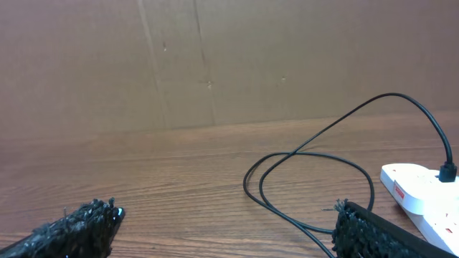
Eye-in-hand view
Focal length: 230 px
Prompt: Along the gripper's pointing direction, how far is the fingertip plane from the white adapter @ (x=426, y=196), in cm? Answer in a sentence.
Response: Depth-wise, along the approach, the white adapter @ (x=426, y=196) lies in front of the fingers by 13.3 centimeters.

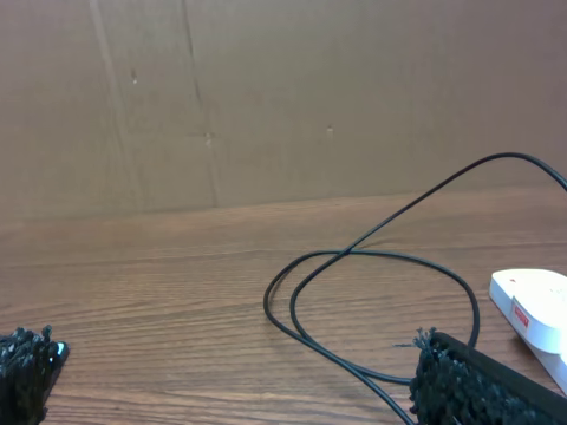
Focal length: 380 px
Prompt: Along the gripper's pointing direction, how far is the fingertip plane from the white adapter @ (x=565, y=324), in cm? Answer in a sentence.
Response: Depth-wise, along the approach, the white adapter @ (x=565, y=324) lies in front of the fingers by 13.3 centimeters.

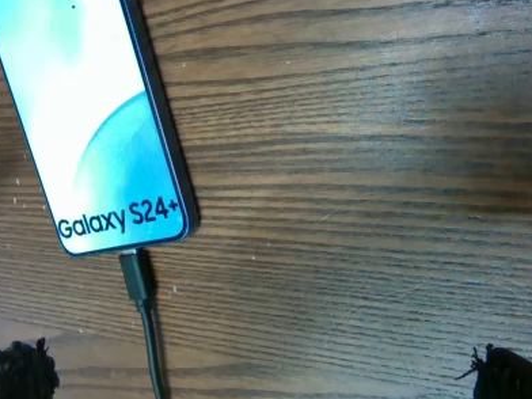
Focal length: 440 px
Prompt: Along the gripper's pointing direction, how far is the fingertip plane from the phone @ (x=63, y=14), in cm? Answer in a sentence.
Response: Depth-wise, along the approach, the phone @ (x=63, y=14) lies in front of the fingers by 10.9 centimeters.

